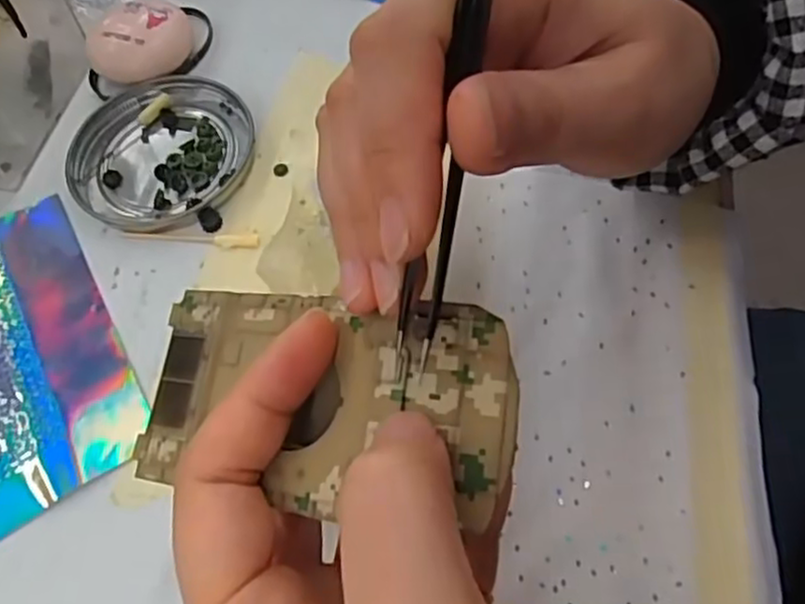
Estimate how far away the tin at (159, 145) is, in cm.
31.1
